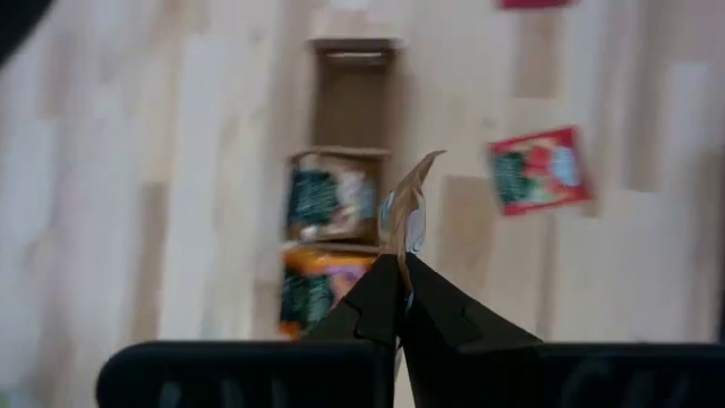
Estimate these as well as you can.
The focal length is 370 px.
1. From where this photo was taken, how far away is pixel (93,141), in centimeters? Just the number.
36.7
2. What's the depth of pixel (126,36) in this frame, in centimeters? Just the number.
36.4
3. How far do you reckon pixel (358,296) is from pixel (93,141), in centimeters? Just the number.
40.8
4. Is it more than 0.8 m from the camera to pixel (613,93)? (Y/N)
N
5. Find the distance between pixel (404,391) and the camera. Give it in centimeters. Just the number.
33.2
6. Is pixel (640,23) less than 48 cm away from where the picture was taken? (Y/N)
Y
